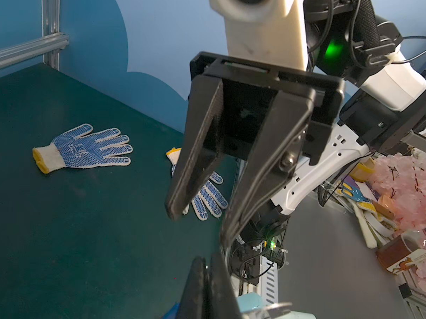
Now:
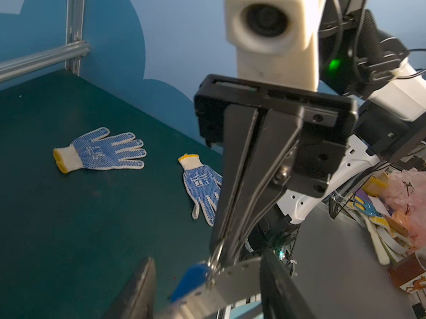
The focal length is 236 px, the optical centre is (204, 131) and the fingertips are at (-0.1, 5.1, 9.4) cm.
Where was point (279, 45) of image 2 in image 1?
[261, 11]
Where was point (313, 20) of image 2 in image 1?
out of view
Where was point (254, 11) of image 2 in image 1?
out of view
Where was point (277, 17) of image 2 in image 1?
out of view
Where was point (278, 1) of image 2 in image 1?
out of view
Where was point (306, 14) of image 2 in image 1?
out of view
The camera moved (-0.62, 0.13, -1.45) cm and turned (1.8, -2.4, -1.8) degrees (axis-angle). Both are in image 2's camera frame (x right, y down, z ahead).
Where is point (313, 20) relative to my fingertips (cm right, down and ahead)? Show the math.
Match in image 1: out of view, so can't triangulate
Estimated depth ≈ 9.3 cm
Right of the camera ≈ 4.3 cm
Down from the camera ≈ -4.1 cm
Offset = (right, down, depth) - fingertips = (4.3, -4.1, 9.3) - (-0.1, 5.1, 9.4) = (4.4, -9.2, -0.1) cm
Would the fingertips close on that exact spot? no
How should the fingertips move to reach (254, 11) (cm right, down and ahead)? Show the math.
Match in image 1: out of view, so can't triangulate
Estimated depth ≈ 9.5 cm
Right of the camera ≈ 2.0 cm
Down from the camera ≈ -4.6 cm
Offset = (right, down, depth) - fingertips = (2.0, -4.6, 9.5) - (-0.1, 5.1, 9.4) = (2.1, -9.7, 0.1) cm
Would the fingertips close on that exact spot? no
